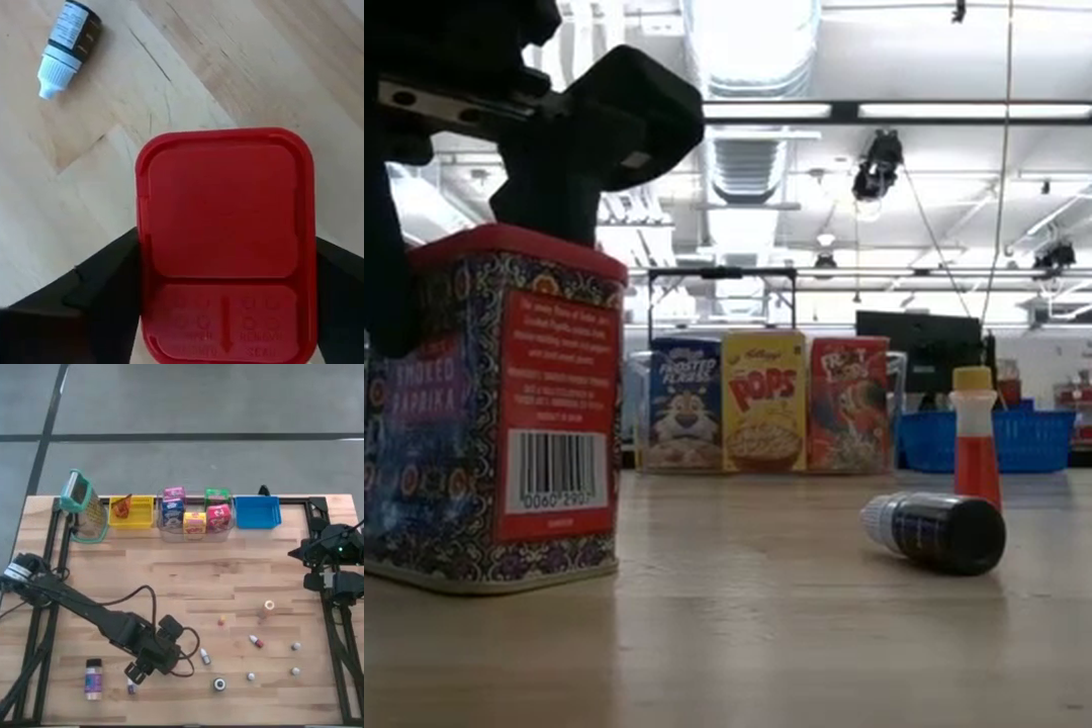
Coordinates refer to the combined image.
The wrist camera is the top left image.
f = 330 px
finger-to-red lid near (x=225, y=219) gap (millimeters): 27
